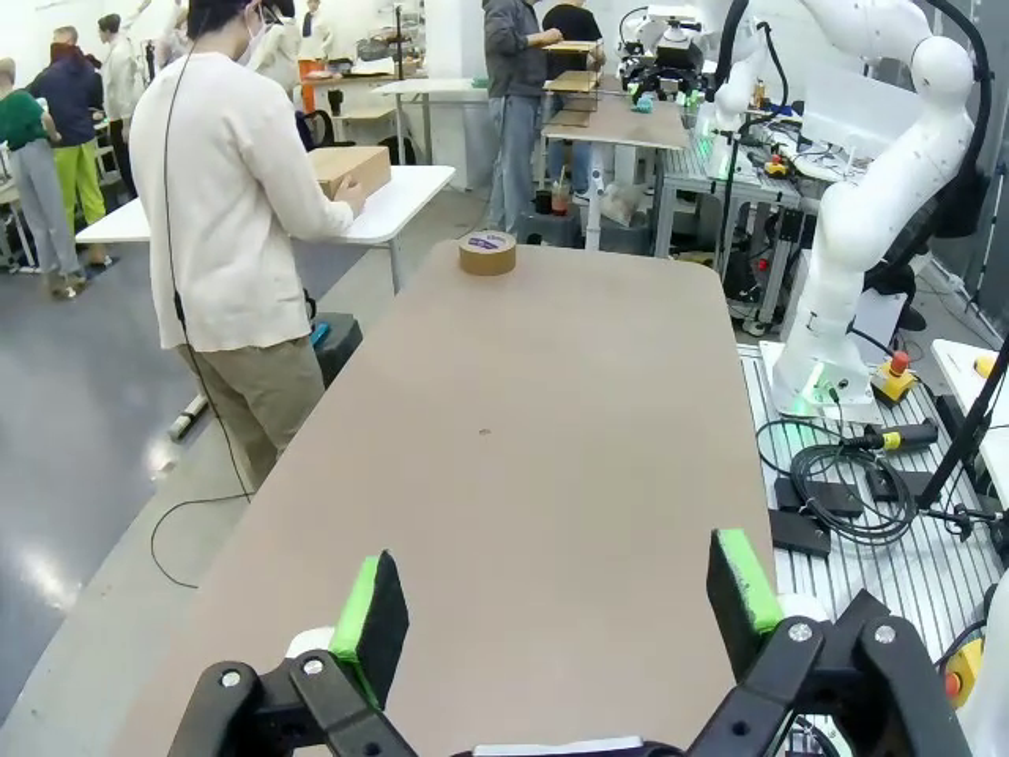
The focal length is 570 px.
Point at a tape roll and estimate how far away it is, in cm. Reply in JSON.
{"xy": [484, 251], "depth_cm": 104.9}
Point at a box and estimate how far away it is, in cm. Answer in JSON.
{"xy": [366, 164], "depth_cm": 142.8}
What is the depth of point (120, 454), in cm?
192.4
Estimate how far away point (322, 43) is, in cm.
461.4
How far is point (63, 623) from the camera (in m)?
1.309
